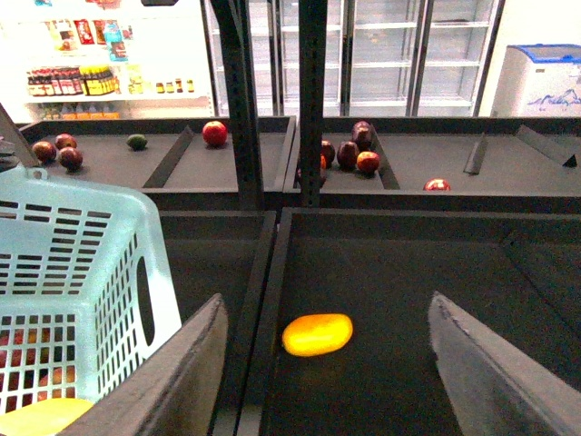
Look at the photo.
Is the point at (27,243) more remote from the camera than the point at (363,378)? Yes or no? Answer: no
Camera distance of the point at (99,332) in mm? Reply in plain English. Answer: Along the camera's viewing axis, the point at (99,332) is 455mm out.
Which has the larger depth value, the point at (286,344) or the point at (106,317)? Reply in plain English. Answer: In this photo, of the point at (286,344) and the point at (106,317), the more distant one is the point at (286,344).
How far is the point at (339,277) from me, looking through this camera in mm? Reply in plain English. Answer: The point at (339,277) lies at roughly 747mm from the camera.
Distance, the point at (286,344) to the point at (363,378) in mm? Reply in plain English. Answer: The actual distance between the point at (286,344) and the point at (363,378) is close to 126mm.
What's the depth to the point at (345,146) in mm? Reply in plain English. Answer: The camera sees the point at (345,146) at a depth of 1193mm.
